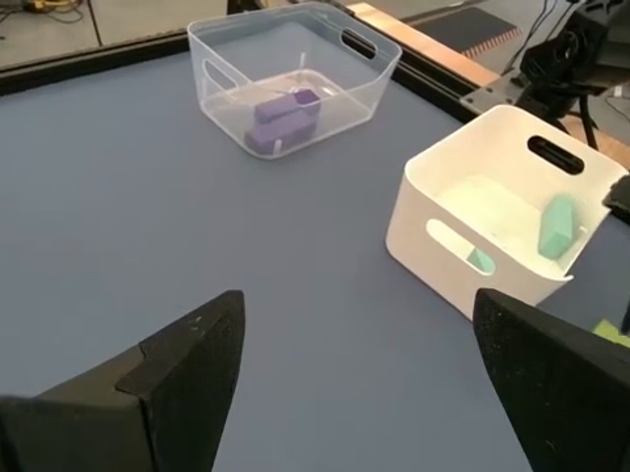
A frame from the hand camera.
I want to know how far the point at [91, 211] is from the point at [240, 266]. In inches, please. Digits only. 5.0
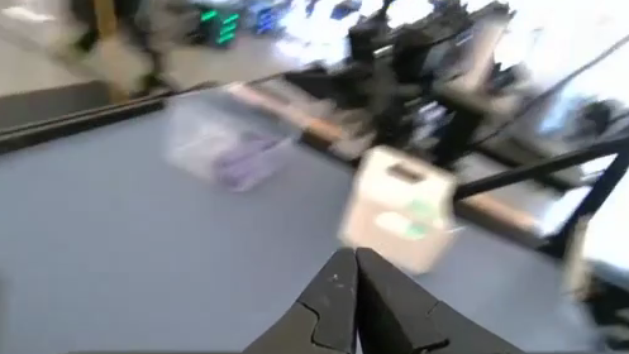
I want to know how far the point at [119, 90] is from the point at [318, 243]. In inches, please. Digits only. 107.9
